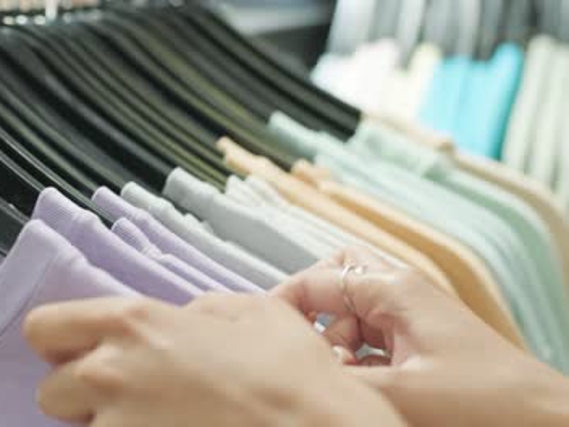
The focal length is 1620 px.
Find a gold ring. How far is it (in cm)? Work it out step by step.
Location: (345, 285)
Edge pixels: (349, 311), (353, 266)
Size in pixels = sqrt((353 - 349)^2 + (311 - 266)^2) = 45 px
Physical size: about 2.0 cm
Distance from the camera = focal length * physical size / size in pixels = 1620 * 2.0 / 45 = 72.0 cm
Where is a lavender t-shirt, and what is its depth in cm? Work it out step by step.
Location: (172, 241)
Edge pixels: (96, 193), (262, 291)
Size in pixels = sqrt((262 - 96)^2 + (291 - 193)^2) = 193 px
Physical size: about 8.9 cm
Distance from the camera = focal length * physical size / size in pixels = 1620 * 8.9 / 193 = 74.7 cm
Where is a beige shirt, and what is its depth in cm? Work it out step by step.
Location: (330, 211)
Edge pixels: (219, 144), (456, 295)
Size in pixels = sqrt((456 - 219)^2 + (295 - 144)^2) = 281 px
Physical size: about 15.4 cm
Distance from the camera = focal length * physical size / size in pixels = 1620 * 15.4 / 281 = 88.8 cm
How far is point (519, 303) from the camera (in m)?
0.93
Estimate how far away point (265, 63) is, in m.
1.13
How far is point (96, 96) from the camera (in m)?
0.92
